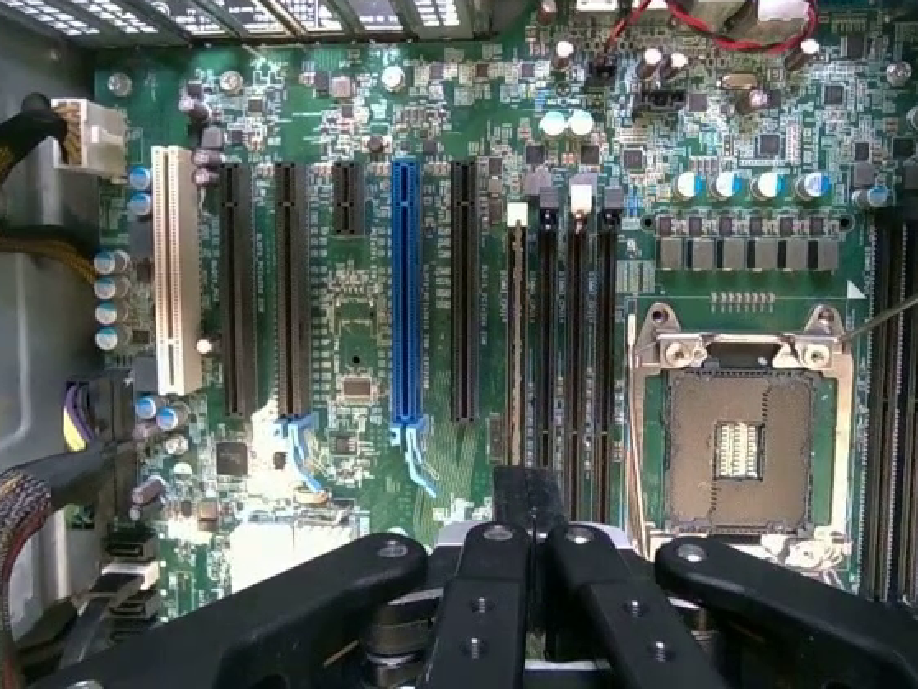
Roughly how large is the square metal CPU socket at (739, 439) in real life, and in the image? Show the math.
Real span ≈ 5.7 cm
Edges: (737, 534), (742, 373)
Apparent span = √((742 − 737)² + (534 − 373)²) = 161 px
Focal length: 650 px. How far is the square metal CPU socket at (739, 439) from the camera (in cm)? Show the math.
Depth = focal length × real span ÷ apparent span = 650 × 5.7 ÷ 161 = 23.0 cm
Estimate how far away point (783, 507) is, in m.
0.224
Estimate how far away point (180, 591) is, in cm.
24.2
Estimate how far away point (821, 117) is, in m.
0.215
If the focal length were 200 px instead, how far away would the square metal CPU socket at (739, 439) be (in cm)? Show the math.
Depth = focal length × real span ÷ apparent span = 200 × 5.7 ÷ 161 = 7.1 cm
